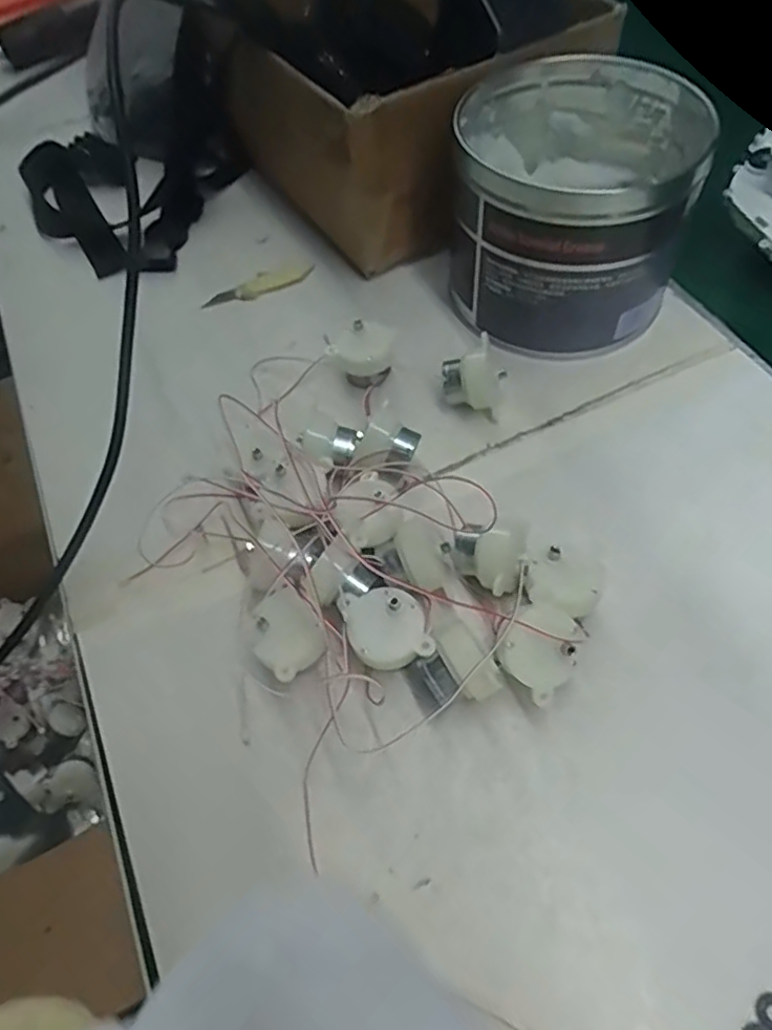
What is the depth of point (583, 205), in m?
0.329
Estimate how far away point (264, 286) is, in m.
0.433
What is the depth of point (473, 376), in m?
0.342
